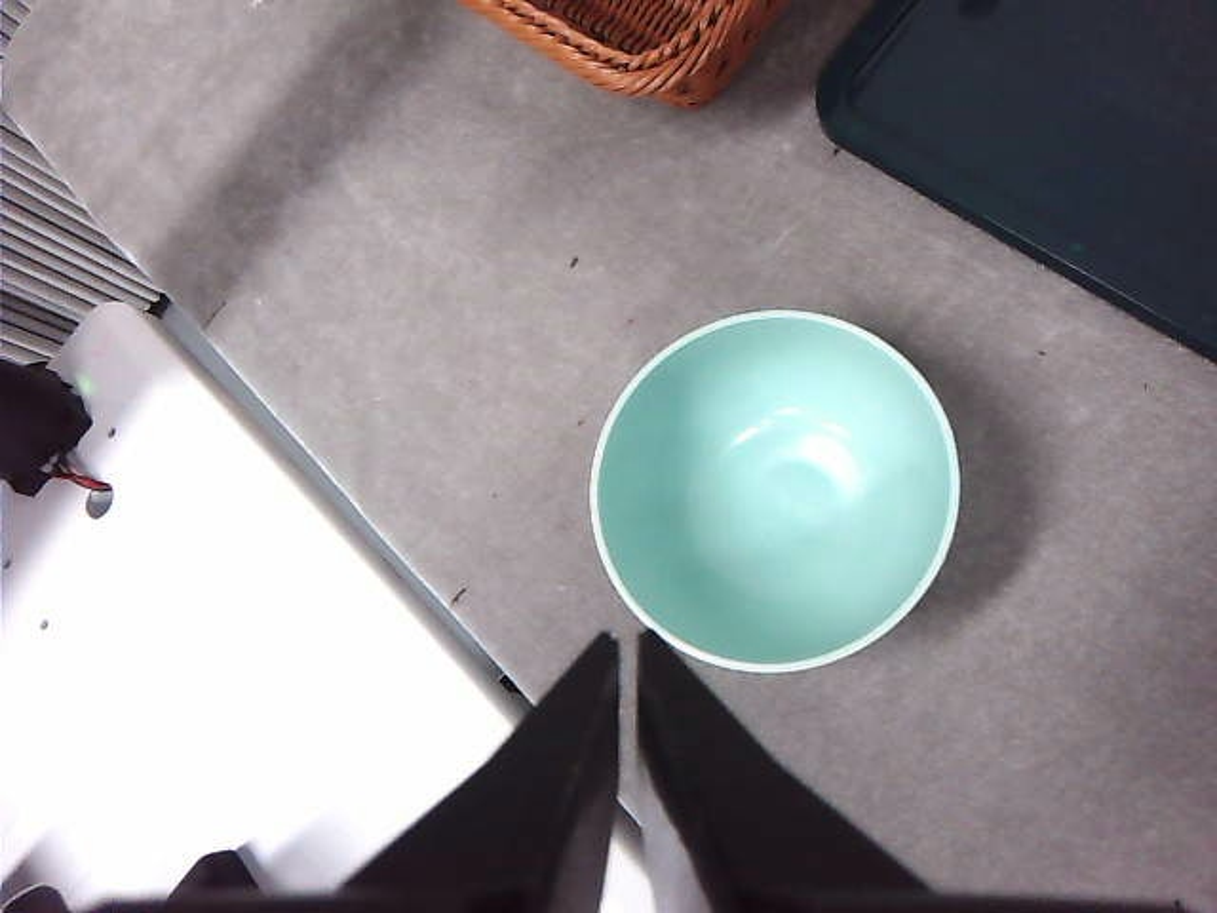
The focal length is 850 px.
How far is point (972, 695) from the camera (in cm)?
29.2
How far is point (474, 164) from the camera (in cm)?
42.6
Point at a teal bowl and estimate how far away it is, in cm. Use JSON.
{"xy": [771, 485], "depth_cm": 33.4}
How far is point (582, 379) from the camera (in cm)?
37.5
